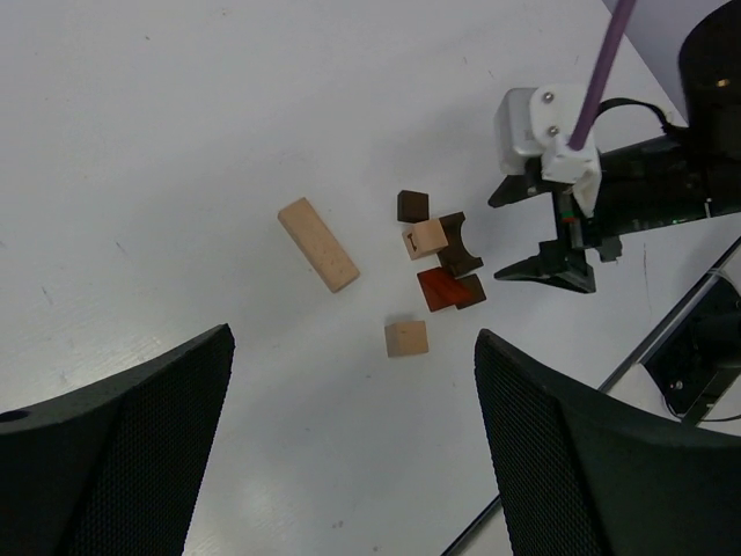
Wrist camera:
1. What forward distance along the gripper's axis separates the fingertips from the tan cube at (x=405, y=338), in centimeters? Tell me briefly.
14 cm along the approach axis.
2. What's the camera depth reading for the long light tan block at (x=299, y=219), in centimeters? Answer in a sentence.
It's about 42 cm away.
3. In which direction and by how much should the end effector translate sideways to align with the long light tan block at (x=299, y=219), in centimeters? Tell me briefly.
6 cm to the left, approximately.
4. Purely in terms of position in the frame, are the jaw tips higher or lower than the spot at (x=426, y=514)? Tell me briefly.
In the frame, the jaw tips appear higher than the spot at (x=426, y=514).
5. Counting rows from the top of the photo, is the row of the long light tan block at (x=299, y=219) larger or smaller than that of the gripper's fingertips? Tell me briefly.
The row number is smaller for the long light tan block at (x=299, y=219).
